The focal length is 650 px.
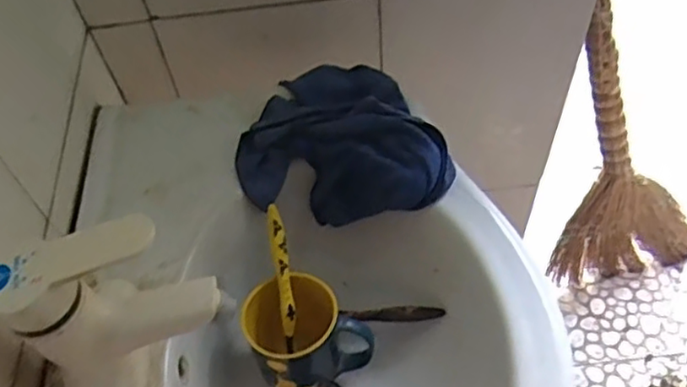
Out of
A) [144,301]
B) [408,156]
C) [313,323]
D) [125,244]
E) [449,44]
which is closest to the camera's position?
[125,244]

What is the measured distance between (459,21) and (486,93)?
14.7 centimetres

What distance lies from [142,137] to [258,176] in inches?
5.32

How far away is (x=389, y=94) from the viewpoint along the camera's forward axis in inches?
24.99

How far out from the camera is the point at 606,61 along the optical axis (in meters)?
0.911

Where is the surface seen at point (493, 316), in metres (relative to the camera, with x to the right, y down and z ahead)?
(0.133, 0.109, 0.579)

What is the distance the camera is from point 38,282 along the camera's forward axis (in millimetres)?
395

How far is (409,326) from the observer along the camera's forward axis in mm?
638

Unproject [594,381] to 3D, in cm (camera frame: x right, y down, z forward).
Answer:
(48.4, 36.2, 125.7)

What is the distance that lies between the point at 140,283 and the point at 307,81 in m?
0.275

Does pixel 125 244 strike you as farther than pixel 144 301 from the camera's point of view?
No

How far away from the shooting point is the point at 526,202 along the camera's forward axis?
1080mm

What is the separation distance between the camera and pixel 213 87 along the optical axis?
798mm

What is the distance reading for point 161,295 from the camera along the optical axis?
0.445 m

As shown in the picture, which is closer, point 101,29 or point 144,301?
point 144,301

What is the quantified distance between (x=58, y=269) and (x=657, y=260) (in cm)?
129.7

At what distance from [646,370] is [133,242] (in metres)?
1.163

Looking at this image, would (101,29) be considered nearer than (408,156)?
No

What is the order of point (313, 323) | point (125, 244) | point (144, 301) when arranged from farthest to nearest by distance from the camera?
point (313, 323), point (144, 301), point (125, 244)

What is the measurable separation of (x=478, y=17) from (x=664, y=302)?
866 millimetres

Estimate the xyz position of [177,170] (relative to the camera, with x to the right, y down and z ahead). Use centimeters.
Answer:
(-16.2, -2.3, 63.7)

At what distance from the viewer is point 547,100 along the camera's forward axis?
0.951 metres

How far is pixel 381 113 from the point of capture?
615mm
